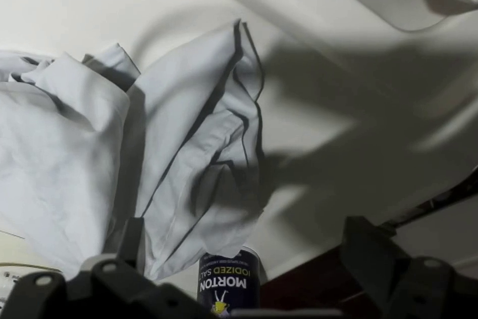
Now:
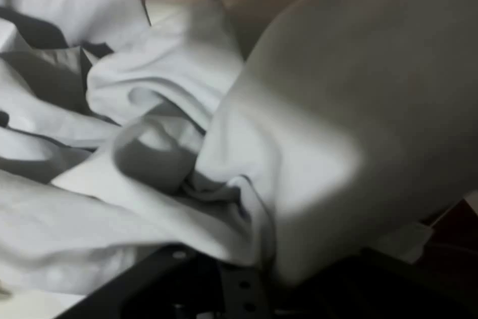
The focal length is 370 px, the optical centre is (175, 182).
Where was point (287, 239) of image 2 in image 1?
moved
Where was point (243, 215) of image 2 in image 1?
moved
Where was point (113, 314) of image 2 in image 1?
on the gripper
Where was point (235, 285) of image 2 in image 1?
on the gripper
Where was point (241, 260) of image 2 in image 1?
on the gripper
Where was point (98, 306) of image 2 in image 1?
on the gripper
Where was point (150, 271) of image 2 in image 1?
on the gripper
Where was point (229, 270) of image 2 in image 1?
on the gripper
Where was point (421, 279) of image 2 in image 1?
on the gripper
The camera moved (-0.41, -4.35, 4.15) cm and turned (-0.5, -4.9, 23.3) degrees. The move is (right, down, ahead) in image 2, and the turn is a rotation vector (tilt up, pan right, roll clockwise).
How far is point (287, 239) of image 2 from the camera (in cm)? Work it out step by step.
Match in image 1: it moved, so can't triangulate
Depth by eye ≈ 11.4 cm
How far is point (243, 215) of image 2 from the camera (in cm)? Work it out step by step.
Match in image 1: it moved, so can't triangulate
Depth by eye ≈ 12.8 cm
